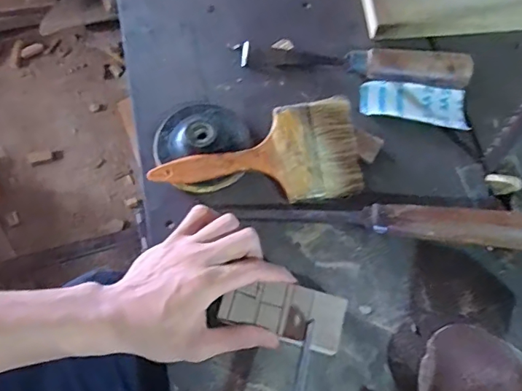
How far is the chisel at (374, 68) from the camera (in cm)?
47.4
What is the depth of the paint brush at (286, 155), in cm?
43.0
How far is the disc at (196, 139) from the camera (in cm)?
44.1
